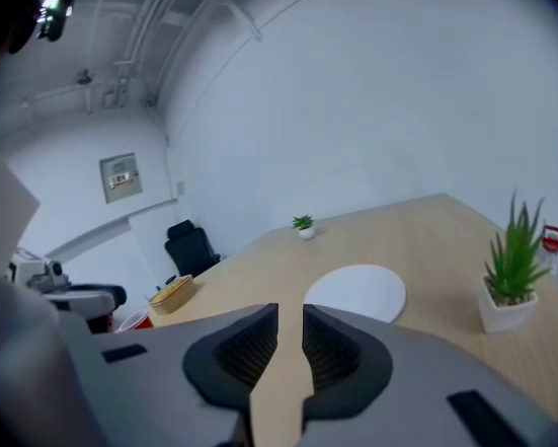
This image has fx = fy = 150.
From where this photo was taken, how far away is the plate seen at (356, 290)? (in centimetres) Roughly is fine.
21 cm.
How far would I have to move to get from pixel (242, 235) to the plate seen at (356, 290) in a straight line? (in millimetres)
1247 mm.
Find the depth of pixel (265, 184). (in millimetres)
1031 mm.
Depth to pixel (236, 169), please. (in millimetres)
1151 mm.
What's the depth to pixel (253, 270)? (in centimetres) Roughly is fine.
49 cm.
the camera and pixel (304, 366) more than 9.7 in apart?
No.
